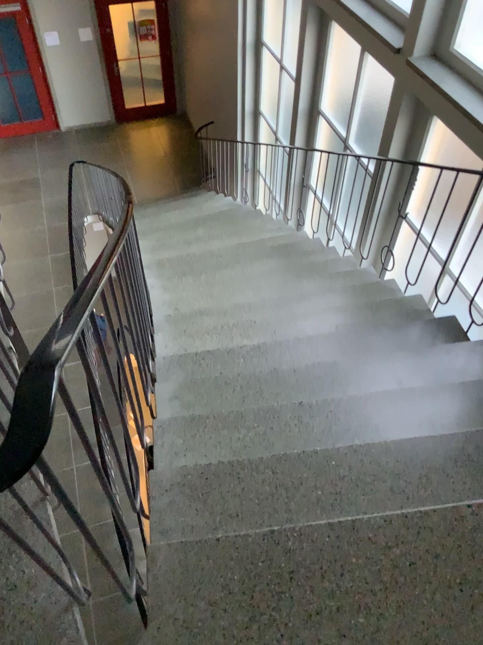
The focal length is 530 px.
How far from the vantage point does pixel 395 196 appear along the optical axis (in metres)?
3.89

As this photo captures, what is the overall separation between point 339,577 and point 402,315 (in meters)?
1.92

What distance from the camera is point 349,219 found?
4.43m

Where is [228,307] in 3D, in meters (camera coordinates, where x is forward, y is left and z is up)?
(3.38, 0.07, 0.05)

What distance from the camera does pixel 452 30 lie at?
3.13 meters

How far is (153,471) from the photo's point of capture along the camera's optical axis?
5.81 feet

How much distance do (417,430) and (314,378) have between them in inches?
21.7

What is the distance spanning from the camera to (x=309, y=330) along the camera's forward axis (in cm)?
292

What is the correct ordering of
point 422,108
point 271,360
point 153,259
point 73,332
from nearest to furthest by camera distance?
1. point 73,332
2. point 271,360
3. point 422,108
4. point 153,259

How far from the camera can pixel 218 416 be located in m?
2.14

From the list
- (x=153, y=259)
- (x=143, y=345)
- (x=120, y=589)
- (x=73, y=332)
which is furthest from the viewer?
(x=153, y=259)

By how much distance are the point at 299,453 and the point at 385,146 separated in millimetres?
2764

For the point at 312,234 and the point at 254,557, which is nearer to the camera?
the point at 254,557

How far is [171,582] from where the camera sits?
135 cm

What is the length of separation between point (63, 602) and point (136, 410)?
568 mm

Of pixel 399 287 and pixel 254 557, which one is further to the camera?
pixel 399 287

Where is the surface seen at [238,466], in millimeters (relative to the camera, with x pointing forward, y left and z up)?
(1774, 5, -500)

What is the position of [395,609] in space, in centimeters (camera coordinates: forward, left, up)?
(132, -38, -73)

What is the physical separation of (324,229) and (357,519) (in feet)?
11.7

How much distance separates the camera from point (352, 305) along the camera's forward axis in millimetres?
3252

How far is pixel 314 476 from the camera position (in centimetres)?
173

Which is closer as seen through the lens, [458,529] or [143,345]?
[458,529]

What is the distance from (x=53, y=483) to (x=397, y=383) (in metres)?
1.82
